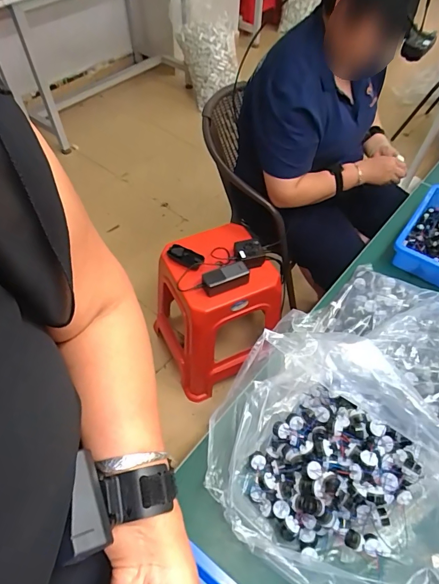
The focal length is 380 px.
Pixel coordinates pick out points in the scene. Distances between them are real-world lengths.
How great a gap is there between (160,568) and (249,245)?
0.96 m

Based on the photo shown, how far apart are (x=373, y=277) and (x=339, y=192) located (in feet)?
1.60

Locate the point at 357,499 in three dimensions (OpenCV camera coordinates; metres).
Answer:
(0.176, 0.264, 0.470)

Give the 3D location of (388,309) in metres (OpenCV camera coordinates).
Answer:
(0.287, 0.031, 0.643)

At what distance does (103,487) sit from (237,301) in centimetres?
82.7

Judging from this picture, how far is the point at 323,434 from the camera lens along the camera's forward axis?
50.9 centimetres

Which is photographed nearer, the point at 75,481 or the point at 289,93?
the point at 75,481

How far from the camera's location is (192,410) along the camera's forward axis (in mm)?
1368

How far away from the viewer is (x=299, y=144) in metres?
1.01

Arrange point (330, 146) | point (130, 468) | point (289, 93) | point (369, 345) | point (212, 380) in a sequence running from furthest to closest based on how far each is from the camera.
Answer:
point (212, 380) > point (330, 146) > point (289, 93) > point (369, 345) > point (130, 468)

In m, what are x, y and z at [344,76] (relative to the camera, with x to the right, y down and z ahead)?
(0.338, -0.577, 1.062)

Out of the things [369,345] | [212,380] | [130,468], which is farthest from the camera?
[212,380]

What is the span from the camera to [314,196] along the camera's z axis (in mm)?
1127

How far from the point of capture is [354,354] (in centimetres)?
48.1

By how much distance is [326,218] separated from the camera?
1150mm

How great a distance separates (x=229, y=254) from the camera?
3.831 ft

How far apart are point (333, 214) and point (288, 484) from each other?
2.785ft

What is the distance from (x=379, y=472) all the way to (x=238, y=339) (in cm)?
104.2

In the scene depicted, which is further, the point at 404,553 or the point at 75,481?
the point at 404,553

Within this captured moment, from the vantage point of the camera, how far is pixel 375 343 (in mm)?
492

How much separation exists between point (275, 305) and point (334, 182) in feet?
1.31

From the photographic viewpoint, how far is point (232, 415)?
568mm

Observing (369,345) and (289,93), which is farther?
(289,93)
